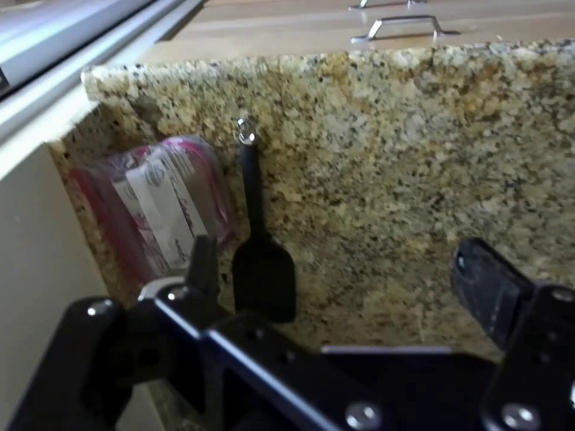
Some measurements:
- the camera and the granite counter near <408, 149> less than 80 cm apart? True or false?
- true
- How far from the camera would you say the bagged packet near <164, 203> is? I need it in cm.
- 50.5 cm
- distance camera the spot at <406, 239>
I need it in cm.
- 60.4 cm
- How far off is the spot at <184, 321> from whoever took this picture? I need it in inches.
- 4.0 in
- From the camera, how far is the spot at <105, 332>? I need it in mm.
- 96 mm
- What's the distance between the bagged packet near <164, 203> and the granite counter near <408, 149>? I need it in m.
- 0.291 m
